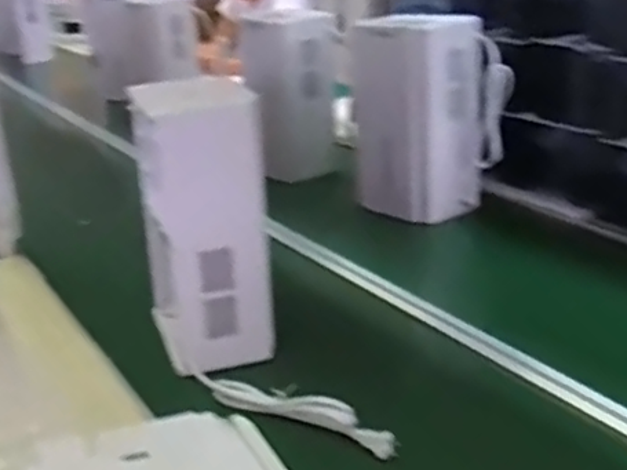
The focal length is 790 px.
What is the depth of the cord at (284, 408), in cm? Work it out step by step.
Edges: (197, 374), (397, 445)
Physical size ≈ 26.4 cm
Size in the image = √((397 − 197)² + (445 − 374)²) = 212 px
Depth = focal length × physical size / size in the image = 790 × 26.4 / 212 = 98.4 cm
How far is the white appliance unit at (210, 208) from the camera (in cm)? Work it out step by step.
Edges: (190, 78), (224, 371)
Physical size ≈ 42.9 cm
Size in the image = √((224 − 190)² + (371 − 78)²) = 295 px
Depth = focal length × physical size / size in the image = 790 × 42.9 / 295 = 114.9 cm
